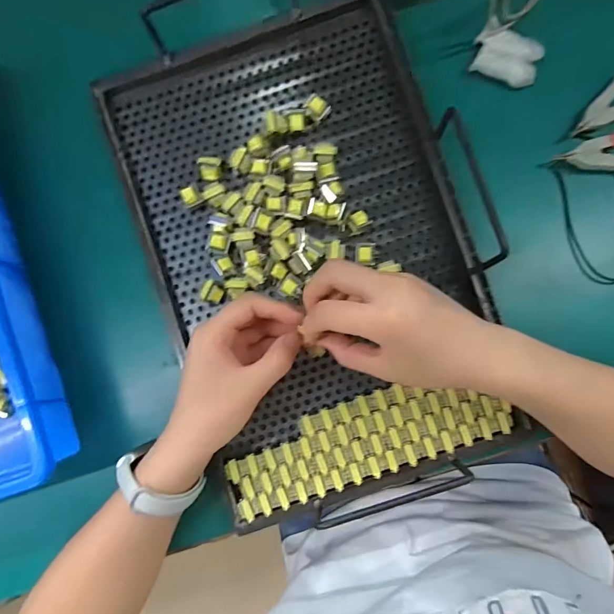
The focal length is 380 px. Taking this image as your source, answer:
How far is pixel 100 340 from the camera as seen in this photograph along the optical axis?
40.0 cm

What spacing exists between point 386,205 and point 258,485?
0.274 m

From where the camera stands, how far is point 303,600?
0.344 metres

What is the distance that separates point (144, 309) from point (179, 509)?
224 mm

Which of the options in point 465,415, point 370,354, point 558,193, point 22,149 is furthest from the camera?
point 22,149

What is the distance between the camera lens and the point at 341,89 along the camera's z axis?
0.371m

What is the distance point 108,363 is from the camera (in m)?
0.401

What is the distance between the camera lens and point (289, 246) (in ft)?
1.126

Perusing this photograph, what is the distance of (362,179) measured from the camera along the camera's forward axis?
0.360 metres

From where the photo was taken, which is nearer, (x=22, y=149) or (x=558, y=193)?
(x=558, y=193)

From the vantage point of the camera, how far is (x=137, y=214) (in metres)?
0.358

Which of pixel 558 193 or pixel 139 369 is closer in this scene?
pixel 558 193

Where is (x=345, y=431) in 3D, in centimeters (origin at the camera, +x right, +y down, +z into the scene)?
(3.4, 10.8, 31.6)

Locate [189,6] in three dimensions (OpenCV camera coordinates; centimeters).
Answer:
(-10.3, -26.6, 37.9)

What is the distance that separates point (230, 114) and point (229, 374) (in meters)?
0.249

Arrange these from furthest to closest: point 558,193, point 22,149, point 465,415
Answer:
point 22,149, point 558,193, point 465,415

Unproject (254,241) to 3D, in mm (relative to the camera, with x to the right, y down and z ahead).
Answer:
(-45, -56, 350)

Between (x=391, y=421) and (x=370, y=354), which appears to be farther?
(x=391, y=421)

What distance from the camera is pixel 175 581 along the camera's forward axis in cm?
70.0

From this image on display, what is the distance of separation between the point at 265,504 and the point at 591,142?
0.429 m

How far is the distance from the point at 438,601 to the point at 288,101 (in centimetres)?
45.0

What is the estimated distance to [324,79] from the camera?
37.3 centimetres

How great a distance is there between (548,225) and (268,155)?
26.7cm
